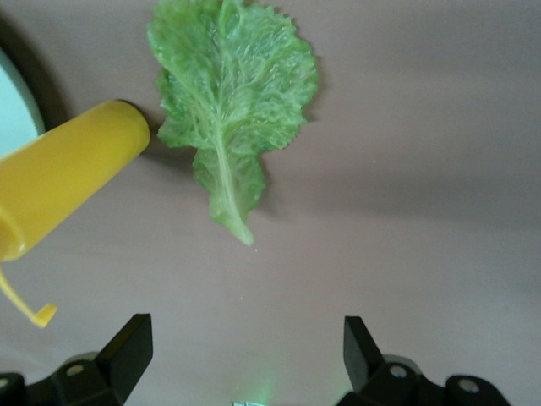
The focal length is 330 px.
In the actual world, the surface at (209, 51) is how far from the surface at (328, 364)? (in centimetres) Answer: 39.2
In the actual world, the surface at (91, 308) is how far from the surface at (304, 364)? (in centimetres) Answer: 30.8
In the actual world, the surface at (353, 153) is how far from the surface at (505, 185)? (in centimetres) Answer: 11.1
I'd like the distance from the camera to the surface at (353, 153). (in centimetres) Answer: 24.6
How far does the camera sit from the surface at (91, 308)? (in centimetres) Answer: 46.2
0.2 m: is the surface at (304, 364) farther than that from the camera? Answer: Yes.
